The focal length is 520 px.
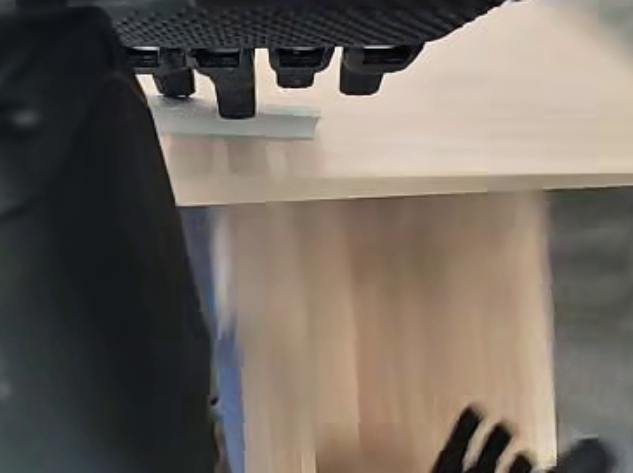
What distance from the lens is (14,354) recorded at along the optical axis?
0.169 ft

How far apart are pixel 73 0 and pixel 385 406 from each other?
0.707 meters

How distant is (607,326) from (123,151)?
82.9 cm

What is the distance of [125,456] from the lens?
0.206ft

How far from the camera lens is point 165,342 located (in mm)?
65

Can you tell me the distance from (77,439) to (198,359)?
0.020 m

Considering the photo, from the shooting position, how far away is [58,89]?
48mm

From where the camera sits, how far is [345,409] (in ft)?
2.199

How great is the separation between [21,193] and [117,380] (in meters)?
0.024

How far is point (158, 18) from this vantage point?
0.060 m

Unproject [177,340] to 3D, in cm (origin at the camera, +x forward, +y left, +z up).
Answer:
(6.8, 1.8, -1.4)

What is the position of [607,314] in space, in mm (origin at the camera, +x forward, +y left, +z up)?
(758, -397, -105)

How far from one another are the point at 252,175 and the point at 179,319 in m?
0.090

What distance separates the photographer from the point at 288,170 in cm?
16.3

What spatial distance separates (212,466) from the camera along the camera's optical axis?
8.0 centimetres

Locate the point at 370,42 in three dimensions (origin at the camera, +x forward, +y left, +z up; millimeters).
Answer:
(75, -8, 28)

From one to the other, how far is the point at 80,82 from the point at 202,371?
0.145 feet

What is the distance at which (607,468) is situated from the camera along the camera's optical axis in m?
0.338
